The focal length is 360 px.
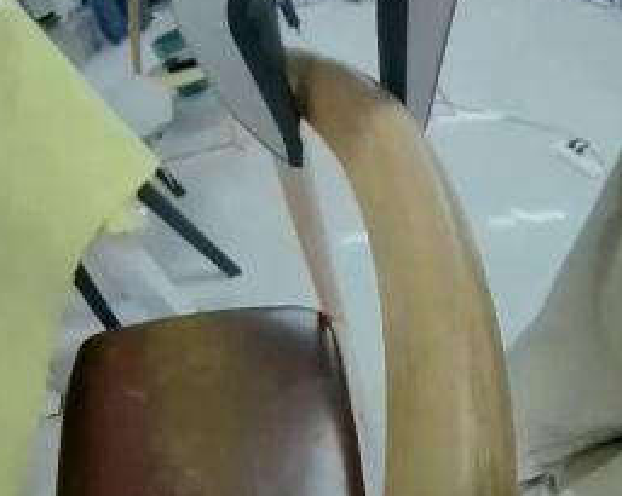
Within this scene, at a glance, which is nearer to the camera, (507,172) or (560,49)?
(507,172)

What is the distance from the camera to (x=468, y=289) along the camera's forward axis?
0.264ft

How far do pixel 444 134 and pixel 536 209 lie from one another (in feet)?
1.587

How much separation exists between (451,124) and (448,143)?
0.450ft

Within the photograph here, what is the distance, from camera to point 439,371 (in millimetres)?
70

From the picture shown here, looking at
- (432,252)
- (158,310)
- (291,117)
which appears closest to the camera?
(432,252)

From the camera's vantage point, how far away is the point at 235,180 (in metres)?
1.409

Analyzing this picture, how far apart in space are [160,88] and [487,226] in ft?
3.040

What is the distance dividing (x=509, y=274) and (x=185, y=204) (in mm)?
1110

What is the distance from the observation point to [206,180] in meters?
1.453

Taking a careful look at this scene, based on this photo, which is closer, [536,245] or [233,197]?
[536,245]

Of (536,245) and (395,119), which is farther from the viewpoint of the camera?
(536,245)

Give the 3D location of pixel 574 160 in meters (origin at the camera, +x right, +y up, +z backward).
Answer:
(0.910, 0.381, -1.151)

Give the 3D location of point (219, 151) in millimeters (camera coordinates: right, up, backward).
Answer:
(-365, 385, -1561)

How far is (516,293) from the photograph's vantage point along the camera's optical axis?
87.2cm

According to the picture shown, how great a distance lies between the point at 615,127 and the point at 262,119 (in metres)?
1.827

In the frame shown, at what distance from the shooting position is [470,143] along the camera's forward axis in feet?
4.309

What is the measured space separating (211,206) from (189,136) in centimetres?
49.3

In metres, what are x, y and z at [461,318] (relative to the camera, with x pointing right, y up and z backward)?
(0.033, -0.014, -0.075)

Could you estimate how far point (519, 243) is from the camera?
97.7 centimetres

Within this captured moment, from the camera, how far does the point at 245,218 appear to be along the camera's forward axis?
126.7 cm

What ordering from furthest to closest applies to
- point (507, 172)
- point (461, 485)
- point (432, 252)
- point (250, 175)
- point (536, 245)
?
point (250, 175)
point (507, 172)
point (536, 245)
point (432, 252)
point (461, 485)

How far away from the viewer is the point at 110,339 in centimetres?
42.6
